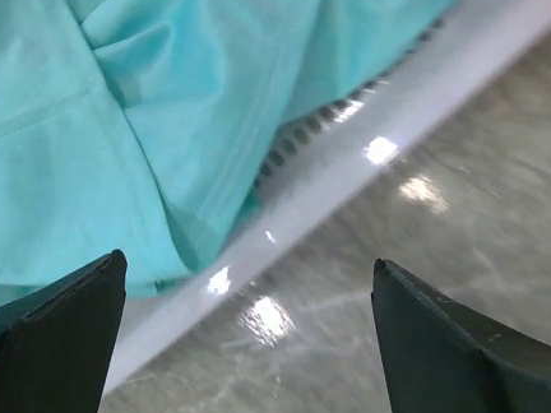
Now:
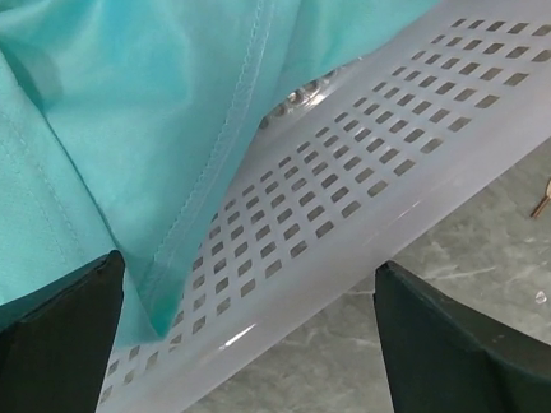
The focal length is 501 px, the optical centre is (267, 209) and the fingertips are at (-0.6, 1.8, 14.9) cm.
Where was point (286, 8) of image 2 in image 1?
[300, 30]
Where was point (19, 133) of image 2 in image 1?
[106, 121]
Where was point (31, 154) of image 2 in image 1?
[112, 136]
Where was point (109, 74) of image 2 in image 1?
[173, 85]
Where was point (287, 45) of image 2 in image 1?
[302, 56]
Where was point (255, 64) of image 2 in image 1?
[274, 68]
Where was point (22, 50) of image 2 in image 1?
[116, 71]
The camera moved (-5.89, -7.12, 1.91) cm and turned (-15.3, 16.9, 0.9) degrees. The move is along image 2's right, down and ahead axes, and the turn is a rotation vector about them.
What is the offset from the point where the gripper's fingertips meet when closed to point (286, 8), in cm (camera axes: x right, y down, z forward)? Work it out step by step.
Same point in image 1: (300, 30)
Lens distortion: small
Corrected for the turn = (300, 30) rotated by (15.3, -16.9, -0.9) degrees = (138, -149)
Disparity in y = -149 − 8 = -157 px
Pixels from centre = -149 − 209 = -358 px
Depth = (focal length × move down − pixels from centre × move ahead) ÷ disparity = (501 × (-7.12) − (-358) × 1.91) ÷ (-157) = (-3567.12 − (-683.78)) ÷ (-157) = -2883.34 ÷ (-157) = 18.4 cm
Right of the camera = (x − centre x) × depth ÷ focal length = (286 − 267) × 18.4 ÷ 501 = 0.7 cm
Down from the camera = (y − centre y) × depth ÷ focal length = (8 − 209) × 18.4 ÷ 501 = -7.4 cm
Offset = (right, down, depth) − fingertips = (0.7, -7.4, 18.4) − (-0.6, 1.8, 14.9) = (1.3, -9.2, 3.5) cm
If I closed now, would that point be between the fingertips? no
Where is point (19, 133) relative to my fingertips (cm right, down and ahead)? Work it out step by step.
Same point in image 1: (106, 121)
Lens distortion: small
Corrected for the turn = (106, 121) rotated by (15.3, -16.9, -0.9) degrees = (-112, -53)
Disparity in y = -53 − 133 = -186 px
Pixels from centre = -53 − 209 = -262 px
Depth = (focal length × move down − pixels from centre × move ahead) ÷ disparity = (501 × (-7.12) − (-262) × 1.91) ÷ (-186) = (-3567.12 − (-500.42)) ÷ (-186) = -3066.7 ÷ (-186) = 16.5 cm
Right of the camera = (x − centre x) × depth ÷ focal length = (19 − 267) × 16.5 ÷ 501 = -8.2 cm
Down from the camera = (y − centre y) × depth ÷ focal length = (133 − 209) × 16.5 ÷ 501 = -2.5 cm
Offset = (right, down, depth) − fingertips = (-8.2, -2.5, 16.5) − (-0.6, 1.8, 14.9) = (-7.6, -4.3, 1.6) cm
If I closed now, would that point be between the fingertips? no
